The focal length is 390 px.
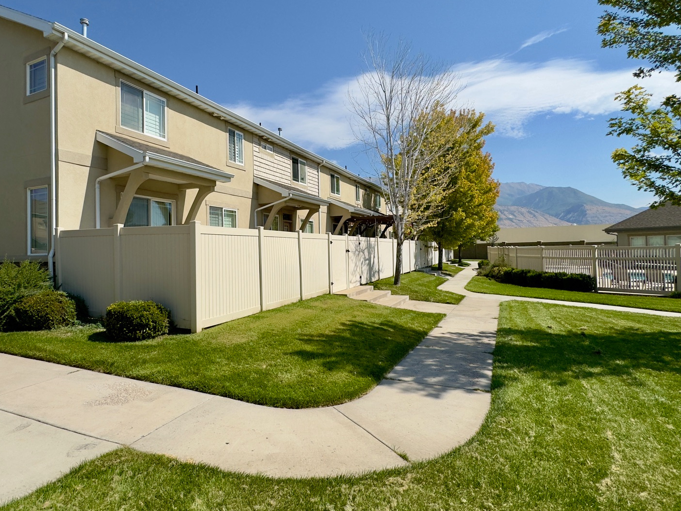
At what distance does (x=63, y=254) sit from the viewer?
8.88 metres

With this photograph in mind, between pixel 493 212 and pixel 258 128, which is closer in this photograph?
pixel 258 128

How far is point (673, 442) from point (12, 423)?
6507mm

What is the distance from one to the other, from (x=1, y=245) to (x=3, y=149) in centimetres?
266

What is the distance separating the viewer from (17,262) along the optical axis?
9.43 m

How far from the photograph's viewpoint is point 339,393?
4962 mm

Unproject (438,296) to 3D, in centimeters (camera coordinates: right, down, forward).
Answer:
(346, 145, 1459)

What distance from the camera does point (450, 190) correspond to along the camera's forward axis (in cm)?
2146

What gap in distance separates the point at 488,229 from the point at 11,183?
2658cm

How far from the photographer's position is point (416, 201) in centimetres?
1912

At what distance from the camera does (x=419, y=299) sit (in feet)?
46.5

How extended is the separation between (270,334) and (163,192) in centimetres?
654

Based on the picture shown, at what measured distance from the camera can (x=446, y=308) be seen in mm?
12496

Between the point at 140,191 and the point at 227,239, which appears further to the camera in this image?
the point at 140,191

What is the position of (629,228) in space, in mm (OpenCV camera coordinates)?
(22328, -2250, 32697)

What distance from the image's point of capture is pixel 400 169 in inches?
669

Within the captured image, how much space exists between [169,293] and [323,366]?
383 cm

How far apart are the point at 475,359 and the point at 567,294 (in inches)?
480

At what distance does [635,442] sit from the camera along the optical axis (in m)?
3.91

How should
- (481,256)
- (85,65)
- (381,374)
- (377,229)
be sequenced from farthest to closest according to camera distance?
(481,256), (377,229), (85,65), (381,374)

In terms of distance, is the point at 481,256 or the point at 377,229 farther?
the point at 481,256

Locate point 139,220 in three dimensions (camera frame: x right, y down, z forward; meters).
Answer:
(-5.95, -1.03, 10.74)

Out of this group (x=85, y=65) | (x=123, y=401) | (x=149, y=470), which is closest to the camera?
(x=149, y=470)
